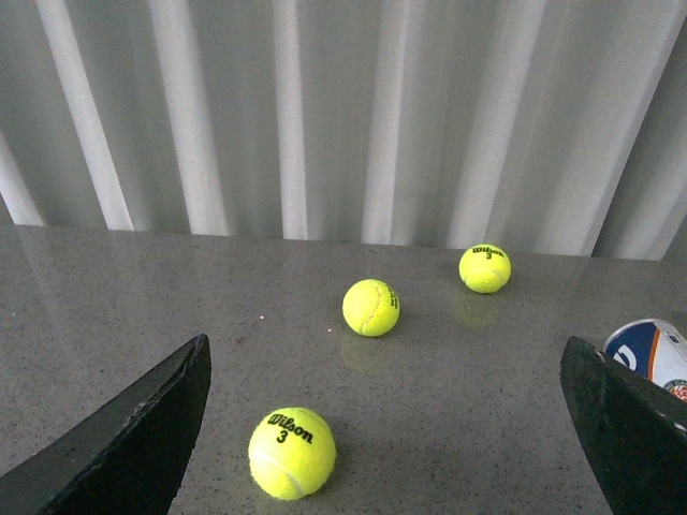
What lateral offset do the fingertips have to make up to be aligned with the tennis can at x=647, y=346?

right by 23.4 cm

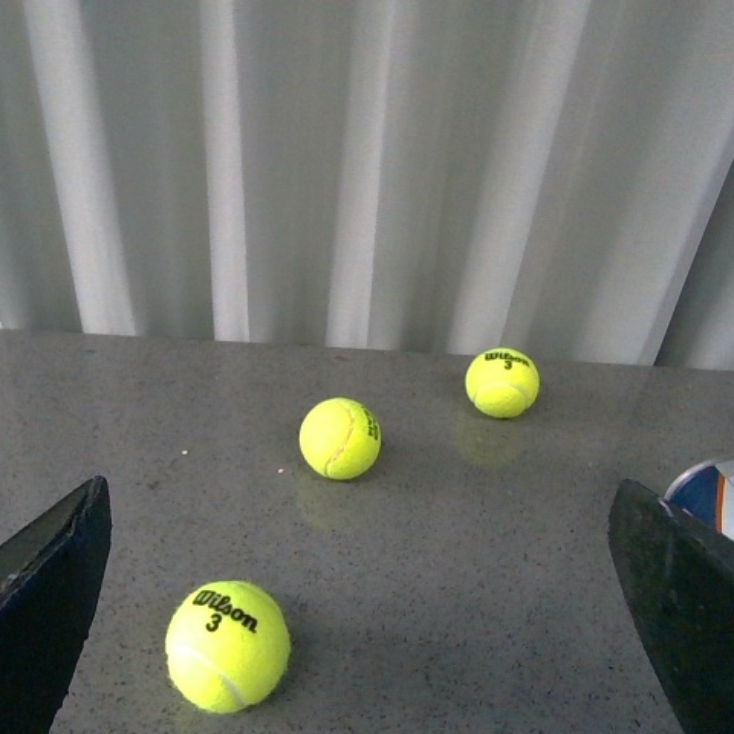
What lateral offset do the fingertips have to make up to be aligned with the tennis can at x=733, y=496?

right by 21.6 cm

